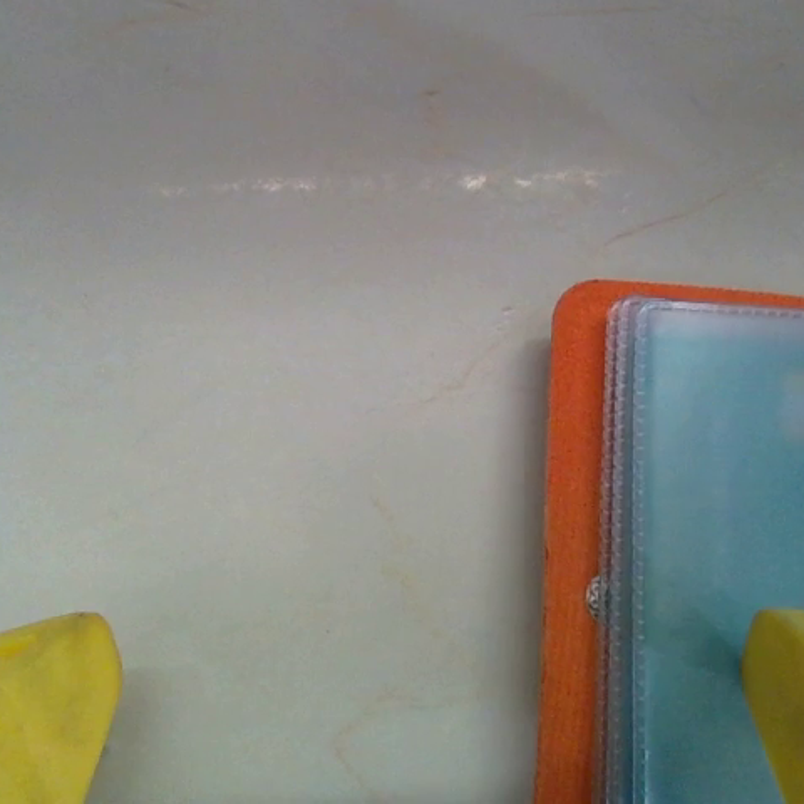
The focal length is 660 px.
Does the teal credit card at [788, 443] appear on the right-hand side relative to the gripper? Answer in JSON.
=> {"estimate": true}
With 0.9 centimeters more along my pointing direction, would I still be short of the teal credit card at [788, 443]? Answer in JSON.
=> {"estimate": true}
